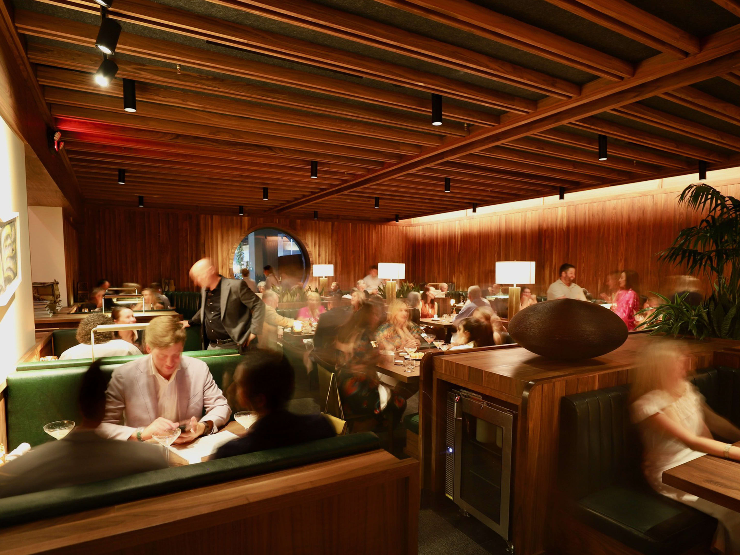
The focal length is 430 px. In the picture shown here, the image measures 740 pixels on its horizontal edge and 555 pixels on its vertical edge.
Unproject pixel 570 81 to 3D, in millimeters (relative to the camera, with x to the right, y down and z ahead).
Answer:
(1631, -1592, 3397)

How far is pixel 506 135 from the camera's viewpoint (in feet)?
14.7

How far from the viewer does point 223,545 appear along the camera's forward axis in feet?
4.23

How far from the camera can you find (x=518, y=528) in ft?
7.31

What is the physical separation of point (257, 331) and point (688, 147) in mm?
5525

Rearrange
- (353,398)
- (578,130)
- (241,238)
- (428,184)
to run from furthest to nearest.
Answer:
(241,238)
(428,184)
(578,130)
(353,398)

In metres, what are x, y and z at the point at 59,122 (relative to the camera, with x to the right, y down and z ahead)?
(-3.05, -1.53, 4.38)

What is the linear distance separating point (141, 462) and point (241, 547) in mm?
500

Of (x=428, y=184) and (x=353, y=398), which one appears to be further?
(x=428, y=184)

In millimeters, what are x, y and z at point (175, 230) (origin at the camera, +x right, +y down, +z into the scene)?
(-4962, -1210, 11226)

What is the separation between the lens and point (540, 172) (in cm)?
638

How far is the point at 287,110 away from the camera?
4.16 meters

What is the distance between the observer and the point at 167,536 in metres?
1.22

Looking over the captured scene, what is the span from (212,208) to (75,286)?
345 centimetres

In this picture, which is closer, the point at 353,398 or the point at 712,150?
the point at 353,398

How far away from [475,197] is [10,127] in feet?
25.4

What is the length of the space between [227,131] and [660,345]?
446 centimetres

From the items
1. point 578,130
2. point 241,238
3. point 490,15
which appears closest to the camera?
point 490,15

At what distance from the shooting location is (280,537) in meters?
1.37

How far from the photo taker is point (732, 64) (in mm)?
2781

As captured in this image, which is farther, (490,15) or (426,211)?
(426,211)

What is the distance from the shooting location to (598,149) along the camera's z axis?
4.98m

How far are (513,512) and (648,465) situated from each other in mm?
797
